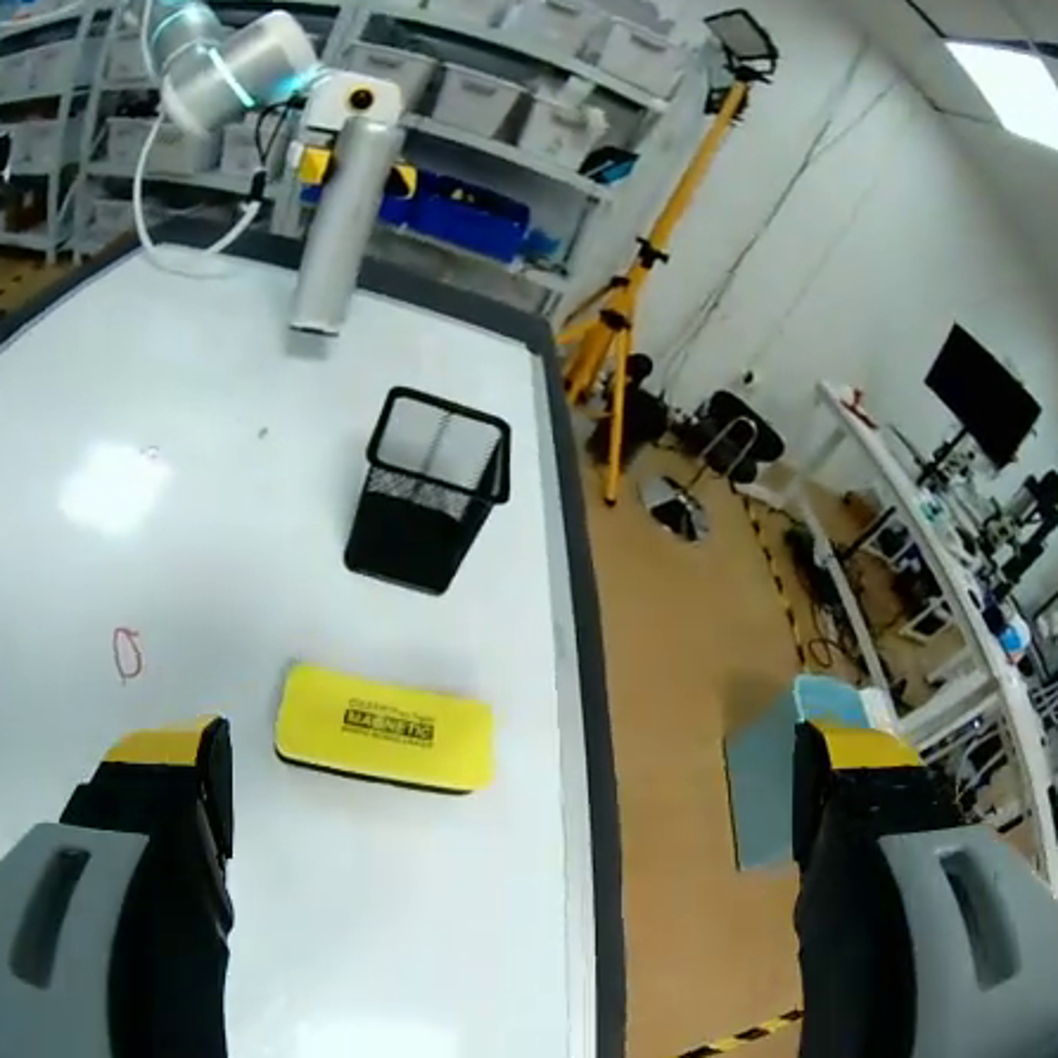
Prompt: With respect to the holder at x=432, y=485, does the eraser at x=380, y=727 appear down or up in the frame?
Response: down

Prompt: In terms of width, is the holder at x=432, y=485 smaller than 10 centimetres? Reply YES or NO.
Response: YES

